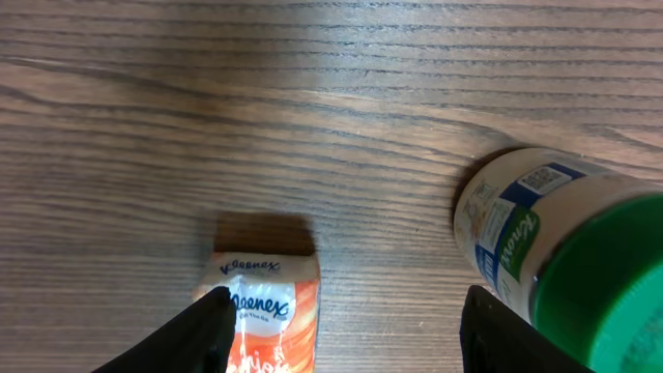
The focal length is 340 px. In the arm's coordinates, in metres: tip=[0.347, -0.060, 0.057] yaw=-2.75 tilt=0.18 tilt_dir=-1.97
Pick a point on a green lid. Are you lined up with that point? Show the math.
Green lid: at (611, 271)
Where the gripper would land: (312, 213)
Error right in the image ≈ 0.076 m
Error up in the image ≈ 0.012 m (measured parallel to the ground, though from here the point appears below the landing spot)
Image right, in the arm's axes = (cos(yaw), sin(yaw)) = (cos(-2.75), sin(-2.75)) = (-0.924, -0.382)
Image up, in the arm's axes = (-sin(yaw), cos(yaw)) = (0.382, -0.924)
Move = error right · image right + error up · image up = 0.076 · (-0.924, -0.382) + 0.012 · (0.382, -0.924) = (-0.066, -0.040) m
Target = tip + move = (0.347, -0.060) + (-0.066, -0.040) = (0.281, -0.100) m
Distance to move = √((-0.066)² + (-0.040)²) = 0.077 m
Lined up (within 0.02 m)? 0.077 ≥ 0.02, so no
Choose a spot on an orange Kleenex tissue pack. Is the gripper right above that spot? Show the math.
Orange Kleenex tissue pack: at (271, 321)
Where the gripper would land: (312, 213)
Error right in the image ≈ -0.020 m
Error up in the image ≈ -0.037 m
Image right, in the arm's axes = (cos(yaw), sin(yaw)) = (cos(-2.75), sin(-2.75)) = (-0.924, -0.382)
Image up, in the arm's axes = (-sin(yaw), cos(yaw)) = (0.382, -0.924)
Move = error right · image right + error up · image up = -0.020 · (-0.924, -0.382) + (-0.037) · (0.382, -0.924) = (0.004, 0.042) m
Target = tip + move = (0.347, -0.060) + (0.004, 0.042) = (0.351, -0.018) m
Distance to move = √(0.004² + 0.042²) = 0.042 m
Lined up (within 0.02 m)? 0.042 ≥ 0.02, so no
